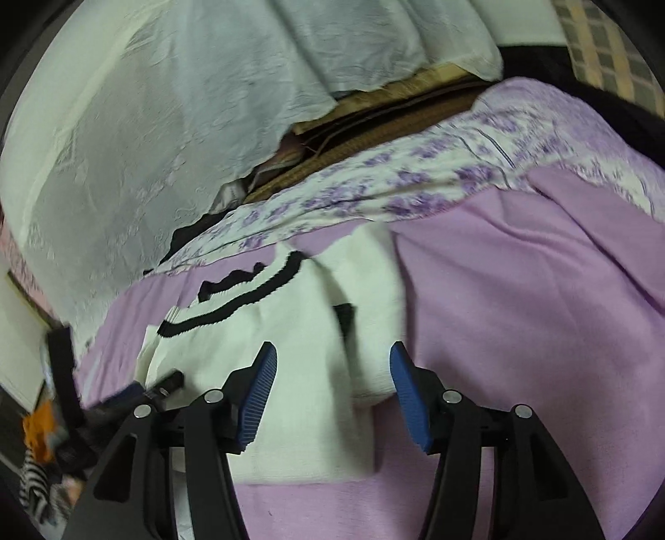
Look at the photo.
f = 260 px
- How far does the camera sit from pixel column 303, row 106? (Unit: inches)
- 16.5 in
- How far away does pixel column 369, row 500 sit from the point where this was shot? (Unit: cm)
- 10.1 cm
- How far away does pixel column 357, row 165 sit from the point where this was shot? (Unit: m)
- 0.360 m
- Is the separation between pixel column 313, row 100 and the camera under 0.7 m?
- yes
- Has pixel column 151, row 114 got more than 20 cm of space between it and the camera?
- yes
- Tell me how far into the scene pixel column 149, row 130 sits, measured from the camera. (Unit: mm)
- 437 mm
